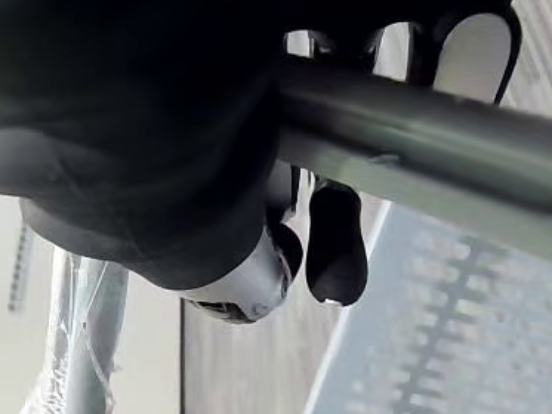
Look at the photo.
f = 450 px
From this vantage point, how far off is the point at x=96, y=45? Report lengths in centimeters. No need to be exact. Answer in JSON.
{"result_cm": 5}
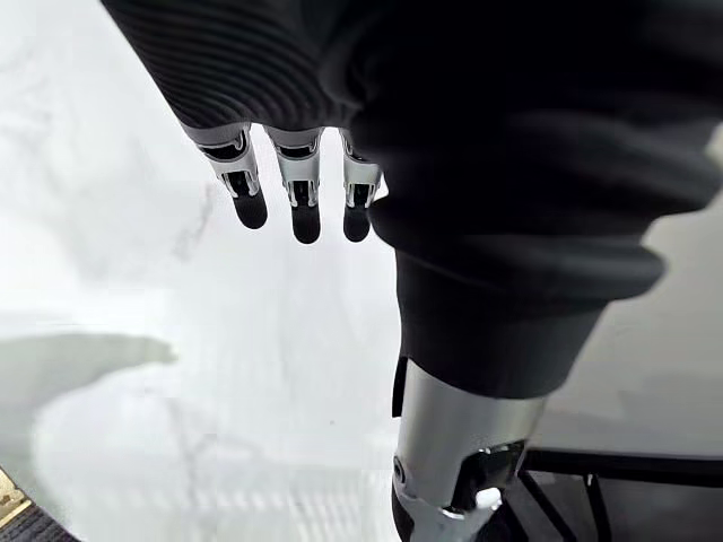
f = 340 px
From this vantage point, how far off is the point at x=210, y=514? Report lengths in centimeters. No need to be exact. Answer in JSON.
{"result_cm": 25}
